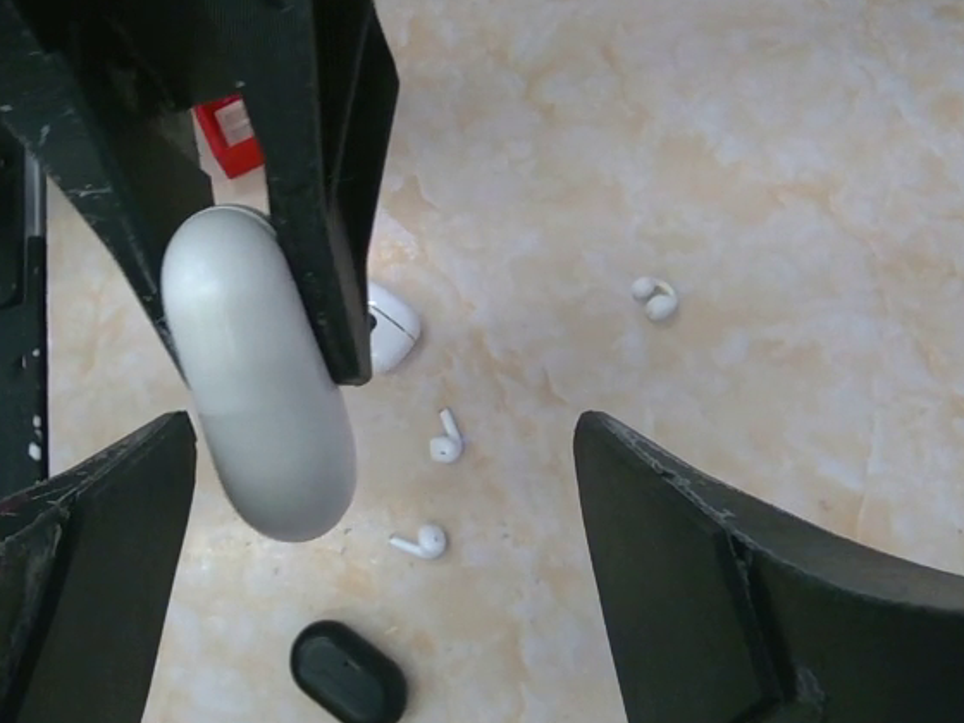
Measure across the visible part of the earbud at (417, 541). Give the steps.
Real size ≈ 3.2 cm
Edges: (389, 541), (446, 541)
Apparent size = 446 − 389 = 57 px
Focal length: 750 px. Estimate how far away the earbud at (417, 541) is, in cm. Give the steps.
Distance from the camera = focal length × real size ÷ apparent size = 750 × 3.2 ÷ 57 = 42.1 cm
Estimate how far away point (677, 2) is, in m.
0.503
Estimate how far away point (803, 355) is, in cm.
42.6
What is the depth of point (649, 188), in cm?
46.5
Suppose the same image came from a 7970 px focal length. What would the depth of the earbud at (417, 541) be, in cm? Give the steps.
Distance from the camera = focal length × real size ÷ apparent size = 7970 × 3.2 ÷ 57 = 447.4 cm
